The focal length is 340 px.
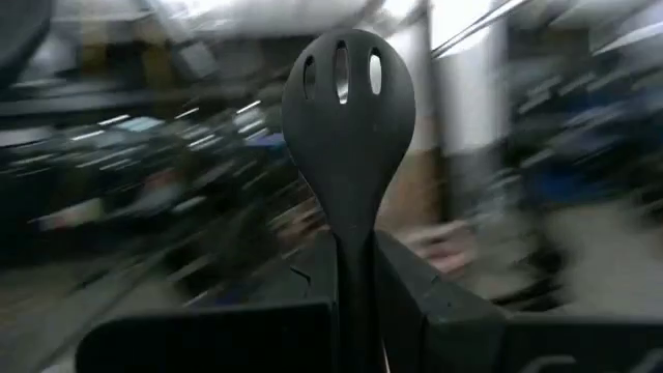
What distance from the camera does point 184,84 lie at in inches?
161.77

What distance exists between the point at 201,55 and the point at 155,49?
52.0cm

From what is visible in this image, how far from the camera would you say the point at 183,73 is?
13.473 feet

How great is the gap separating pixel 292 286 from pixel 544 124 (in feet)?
14.885

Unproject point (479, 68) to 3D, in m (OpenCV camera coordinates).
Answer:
(1.573, -1.307, 3.610)

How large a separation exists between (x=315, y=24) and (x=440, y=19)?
1.500m

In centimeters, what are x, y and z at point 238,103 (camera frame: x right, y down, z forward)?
(-120.7, -110.2, 426.4)

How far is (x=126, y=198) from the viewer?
3.821m

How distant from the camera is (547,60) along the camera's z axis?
12.767ft

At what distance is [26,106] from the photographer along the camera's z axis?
12.001 ft

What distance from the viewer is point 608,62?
3.823 meters

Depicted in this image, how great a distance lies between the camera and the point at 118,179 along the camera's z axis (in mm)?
3826

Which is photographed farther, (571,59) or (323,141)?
(571,59)

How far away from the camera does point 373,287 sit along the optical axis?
0.091 meters

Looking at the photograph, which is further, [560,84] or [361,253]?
[560,84]

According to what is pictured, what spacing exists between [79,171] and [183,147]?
3.743 ft

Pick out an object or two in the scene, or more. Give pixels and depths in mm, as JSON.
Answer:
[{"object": "slotted spoon", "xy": [347, 114], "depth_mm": 101}]
